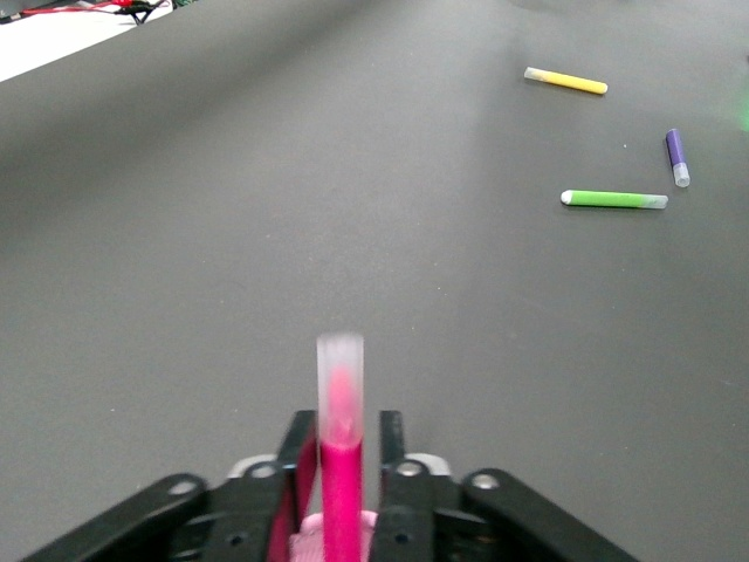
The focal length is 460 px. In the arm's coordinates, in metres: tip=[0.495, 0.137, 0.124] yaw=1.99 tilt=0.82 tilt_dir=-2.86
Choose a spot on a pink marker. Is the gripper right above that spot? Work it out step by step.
Pink marker: pixel (336, 537)
Going straight down, the gripper lands at: (349, 457)
Offset right in the picture ~ -0.004 m
Offset up in the picture ~ -0.027 m
Picture right, in the arm's axes = (cos(yaw), sin(yaw)) = (cos(1.99), sin(1.99)) = (-0.407, 0.913)
Picture up, in the arm's axes = (-sin(yaw), cos(yaw)) = (-0.913, -0.407)
Move = offset right * picture right + offset up * picture up = -0.004 * (-0.407, 0.913) + (-0.027) * (-0.913, -0.407) = (0.026, 0.007) m
Target = tip + move = (0.495, 0.137) + (0.026, 0.007) = (0.521, 0.144) m
Length of the move = sqrt(0.026**2 + 0.007**2) = 0.027 m
Lined up (within 0.02 m)? 0.027 >= 0.02, so no
